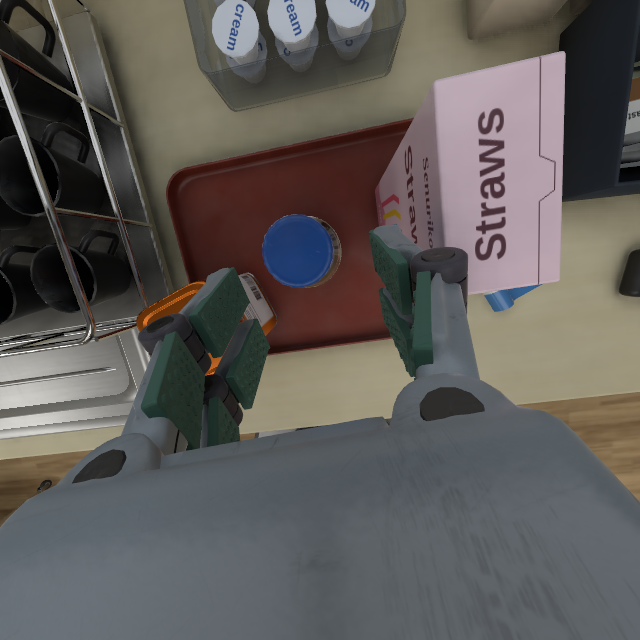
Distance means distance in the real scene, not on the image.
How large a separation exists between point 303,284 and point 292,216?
0.044 meters

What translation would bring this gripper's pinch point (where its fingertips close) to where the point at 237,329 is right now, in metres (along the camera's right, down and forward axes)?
(-0.039, 0.010, 0.012)

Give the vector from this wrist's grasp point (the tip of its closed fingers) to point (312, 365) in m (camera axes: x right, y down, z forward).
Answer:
(-0.006, 0.063, 0.221)

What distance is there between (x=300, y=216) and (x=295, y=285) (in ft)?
0.146

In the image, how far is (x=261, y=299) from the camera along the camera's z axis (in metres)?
0.308

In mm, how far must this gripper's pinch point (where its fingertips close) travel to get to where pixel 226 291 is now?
40

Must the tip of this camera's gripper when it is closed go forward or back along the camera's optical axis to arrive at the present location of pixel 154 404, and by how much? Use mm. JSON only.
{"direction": "back", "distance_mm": 70}

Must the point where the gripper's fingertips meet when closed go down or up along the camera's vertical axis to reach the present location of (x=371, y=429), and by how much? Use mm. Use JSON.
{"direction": "down", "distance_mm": 22}

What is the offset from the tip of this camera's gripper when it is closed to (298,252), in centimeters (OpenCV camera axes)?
(-1.1, -4.0, 5.3)

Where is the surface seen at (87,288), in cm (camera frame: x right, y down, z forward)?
(-26.6, -3.6, 31.2)

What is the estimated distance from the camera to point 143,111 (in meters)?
0.296

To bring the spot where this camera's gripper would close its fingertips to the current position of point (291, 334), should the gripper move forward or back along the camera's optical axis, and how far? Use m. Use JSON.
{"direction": "forward", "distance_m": 0.210}

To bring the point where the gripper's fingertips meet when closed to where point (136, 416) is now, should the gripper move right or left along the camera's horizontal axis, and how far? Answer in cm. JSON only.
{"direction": "left", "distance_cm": 3.7}

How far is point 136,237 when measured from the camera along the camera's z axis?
1.011 ft

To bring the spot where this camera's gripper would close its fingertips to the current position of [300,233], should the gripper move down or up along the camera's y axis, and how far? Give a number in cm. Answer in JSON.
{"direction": "up", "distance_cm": 5.2}

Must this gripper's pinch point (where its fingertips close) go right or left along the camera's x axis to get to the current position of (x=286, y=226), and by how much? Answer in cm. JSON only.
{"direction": "left", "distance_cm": 1.9}

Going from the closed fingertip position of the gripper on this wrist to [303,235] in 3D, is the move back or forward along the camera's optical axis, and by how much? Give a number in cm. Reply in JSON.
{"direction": "forward", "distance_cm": 5.0}

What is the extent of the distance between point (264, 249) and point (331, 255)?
4.5 cm

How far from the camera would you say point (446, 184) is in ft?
0.388

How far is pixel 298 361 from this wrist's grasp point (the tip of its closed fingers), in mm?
230
